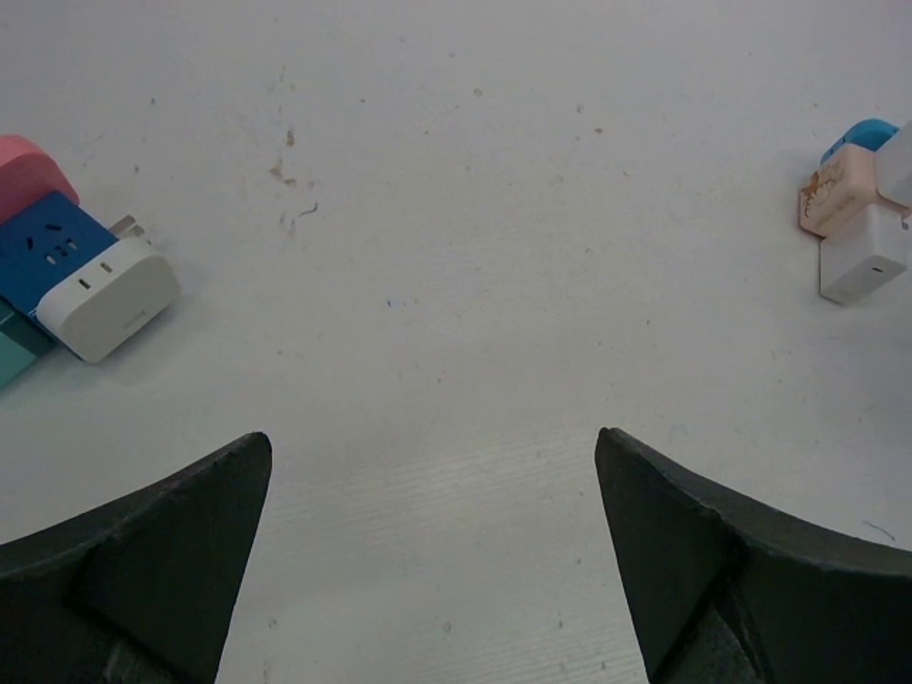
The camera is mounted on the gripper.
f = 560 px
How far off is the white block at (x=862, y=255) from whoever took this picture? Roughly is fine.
~42 cm.

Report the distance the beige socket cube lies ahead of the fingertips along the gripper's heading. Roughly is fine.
~30 cm.

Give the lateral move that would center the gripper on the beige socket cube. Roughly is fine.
30 cm right.

